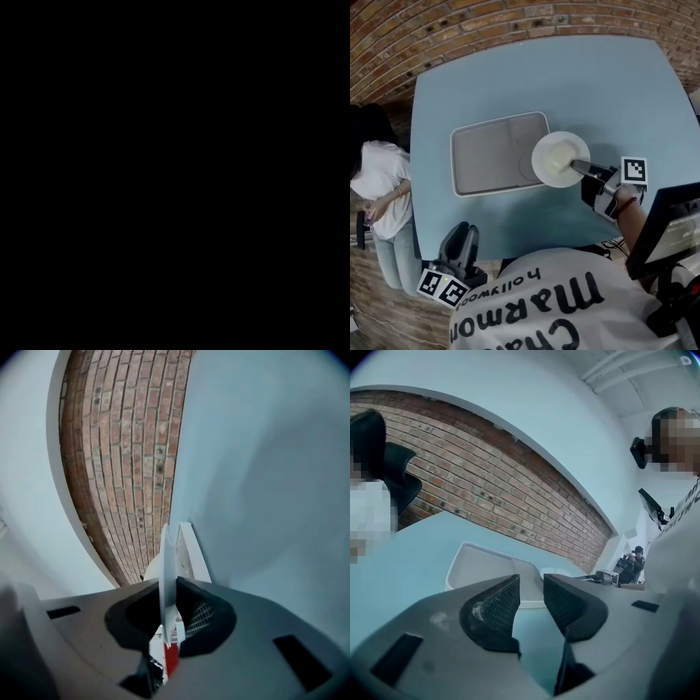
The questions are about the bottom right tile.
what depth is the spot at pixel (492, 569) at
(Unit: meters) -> Maybe 0.306 m.
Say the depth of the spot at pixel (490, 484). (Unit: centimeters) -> Estimated at 67.0 cm.
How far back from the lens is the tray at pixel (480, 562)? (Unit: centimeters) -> About 30.8 cm from the camera.
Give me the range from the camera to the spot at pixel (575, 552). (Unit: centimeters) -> I'd estimate 119.9 cm.
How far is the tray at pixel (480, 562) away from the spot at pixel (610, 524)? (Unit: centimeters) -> The distance is about 164.3 cm.
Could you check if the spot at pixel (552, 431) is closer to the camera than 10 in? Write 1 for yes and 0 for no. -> 0
